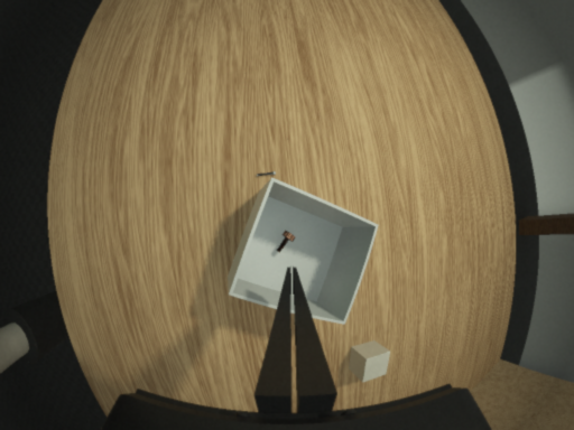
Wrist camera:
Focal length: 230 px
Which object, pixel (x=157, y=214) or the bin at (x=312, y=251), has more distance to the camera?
the bin at (x=312, y=251)
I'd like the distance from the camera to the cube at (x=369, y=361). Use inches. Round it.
10 inches
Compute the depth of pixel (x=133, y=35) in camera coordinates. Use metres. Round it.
0.22 metres
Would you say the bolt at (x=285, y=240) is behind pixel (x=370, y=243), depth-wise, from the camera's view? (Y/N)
Y
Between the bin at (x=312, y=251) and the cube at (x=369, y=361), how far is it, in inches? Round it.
7 inches
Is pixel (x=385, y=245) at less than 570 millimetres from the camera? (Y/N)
Y
